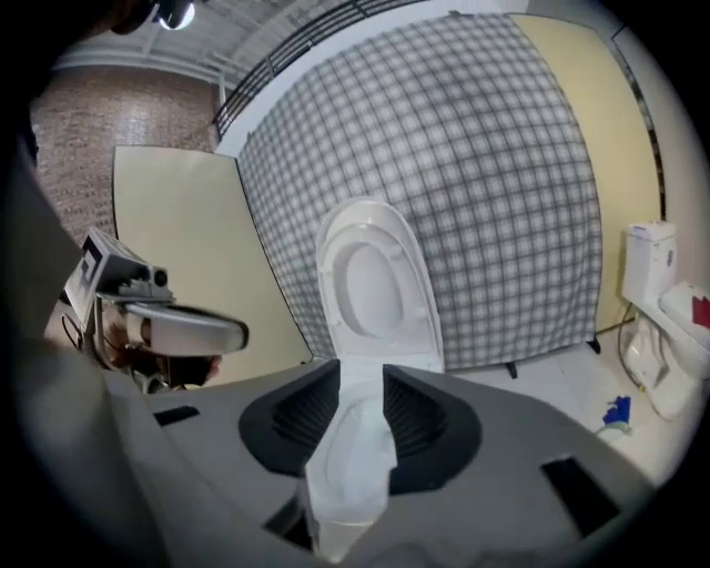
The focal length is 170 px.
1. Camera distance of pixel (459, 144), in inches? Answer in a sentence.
The distance between the lens and pixel (459, 144) is 17.5 inches.
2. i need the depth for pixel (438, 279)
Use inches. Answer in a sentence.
Pixel (438, 279) sits 26.0 inches from the camera.
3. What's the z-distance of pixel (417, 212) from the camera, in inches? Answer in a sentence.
Looking through the camera, pixel (417, 212) is about 23.5 inches away.
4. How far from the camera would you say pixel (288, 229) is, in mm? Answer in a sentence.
Pixel (288, 229) sits 926 millimetres from the camera.
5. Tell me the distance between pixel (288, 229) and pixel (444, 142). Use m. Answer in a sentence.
The segment joining pixel (288, 229) and pixel (444, 142) has a length of 0.878 metres.
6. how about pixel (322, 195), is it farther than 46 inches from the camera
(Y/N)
N
